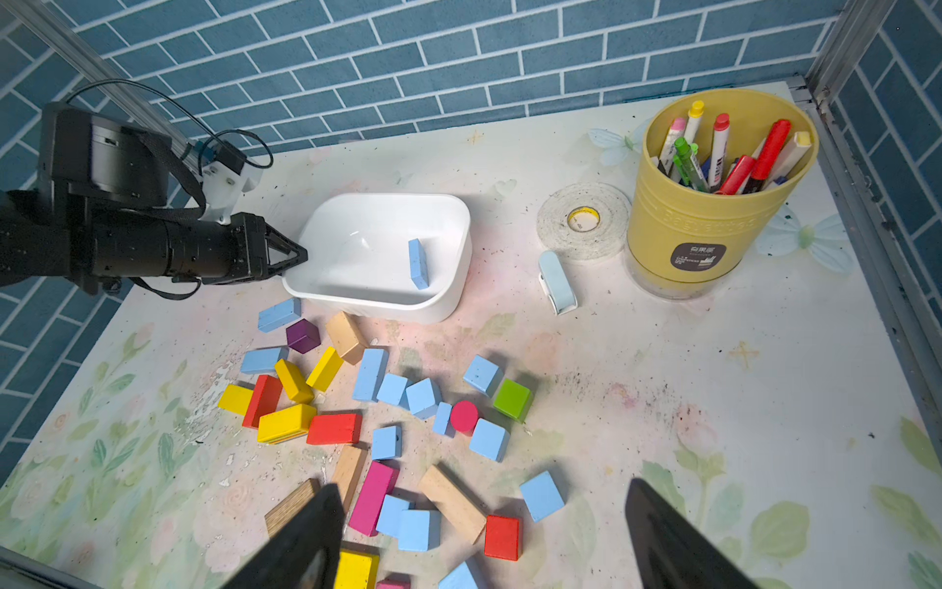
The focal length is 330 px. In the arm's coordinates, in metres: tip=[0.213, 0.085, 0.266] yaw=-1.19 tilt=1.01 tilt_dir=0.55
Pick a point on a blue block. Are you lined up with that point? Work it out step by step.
Blue block: pixel (541, 494)
Where the gripper would land, going straight down: (545, 505)
Gap right in the image ~ -0.002 m
Gap up in the image ~ 0.008 m
Image right, in the arm's axes = (cos(yaw), sin(yaw)) = (cos(-1.19), sin(-1.19)) = (0.372, -0.928)
Image up, in the arm's axes = (-sin(yaw), cos(yaw)) = (0.928, 0.372)
Move = gap right * image right + gap up * image up = -0.002 * (0.372, -0.928) + 0.008 * (0.928, 0.372) = (0.007, 0.005) m
Target = tip + move = (0.213, 0.085) + (0.007, 0.005) = (0.220, 0.090) m
Distance to move = sqrt(0.007**2 + 0.005**2) = 0.009 m
Lined up (within 0.02 m)? 0.009 < 0.02, so yes
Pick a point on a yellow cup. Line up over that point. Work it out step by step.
Yellow cup: pixel (692, 231)
Where the gripper would land, going straight down: (545, 505)
Gap right in the image ~ 0.145 m
Gap up in the image ~ 0.188 m
Image right, in the arm's axes = (cos(yaw), sin(yaw)) = (cos(-1.19), sin(-1.19)) = (0.372, -0.928)
Image up, in the arm's axes = (-sin(yaw), cos(yaw)) = (0.928, 0.372)
Move = gap right * image right + gap up * image up = 0.145 * (0.372, -0.928) + 0.188 * (0.928, 0.372) = (0.228, -0.065) m
Target = tip + move = (0.213, 0.085) + (0.228, -0.065) = (0.441, 0.020) m
Distance to move = sqrt(0.228**2 + (-0.065)**2) = 0.237 m
Lined up to begin with (within 0.02 m)? 0.237 >= 0.02, so no
